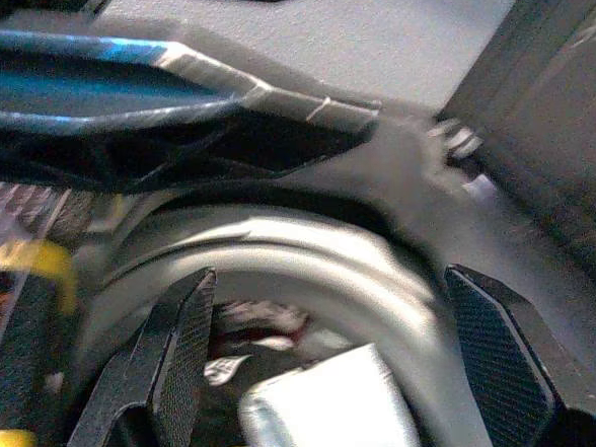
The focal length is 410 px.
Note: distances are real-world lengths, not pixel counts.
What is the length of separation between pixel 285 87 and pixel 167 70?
0.020 metres

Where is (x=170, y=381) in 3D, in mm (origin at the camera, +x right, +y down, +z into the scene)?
(-23, 28, 73)

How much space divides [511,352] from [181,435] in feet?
0.212

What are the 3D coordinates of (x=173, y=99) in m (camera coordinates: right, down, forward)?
(-0.021, -0.021, 0.071)

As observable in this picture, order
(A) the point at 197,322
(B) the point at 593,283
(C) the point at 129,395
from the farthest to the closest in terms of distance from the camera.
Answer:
(B) the point at 593,283, (A) the point at 197,322, (C) the point at 129,395

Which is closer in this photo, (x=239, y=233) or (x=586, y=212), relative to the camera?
(x=586, y=212)

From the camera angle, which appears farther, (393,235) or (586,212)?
(393,235)

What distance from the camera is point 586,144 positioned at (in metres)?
0.299

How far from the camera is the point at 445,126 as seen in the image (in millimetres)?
427

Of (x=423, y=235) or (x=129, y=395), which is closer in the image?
(x=129, y=395)

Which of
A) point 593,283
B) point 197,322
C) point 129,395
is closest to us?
point 129,395

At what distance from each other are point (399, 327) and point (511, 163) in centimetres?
17.7

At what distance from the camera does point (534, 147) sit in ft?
1.105

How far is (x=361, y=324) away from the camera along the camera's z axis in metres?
0.413

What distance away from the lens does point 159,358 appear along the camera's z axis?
7.3 centimetres

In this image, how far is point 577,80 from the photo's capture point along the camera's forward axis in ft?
1.013

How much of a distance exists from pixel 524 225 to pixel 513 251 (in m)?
0.024

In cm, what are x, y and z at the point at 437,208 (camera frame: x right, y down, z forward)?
(12.9, -1.4, 38.4)

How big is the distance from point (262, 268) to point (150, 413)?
34.4cm

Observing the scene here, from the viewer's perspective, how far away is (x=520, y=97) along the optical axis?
35.2 cm

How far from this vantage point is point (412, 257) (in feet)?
1.328

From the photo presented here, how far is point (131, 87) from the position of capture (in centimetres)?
7.1

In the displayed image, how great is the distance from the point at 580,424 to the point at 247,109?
0.073 m
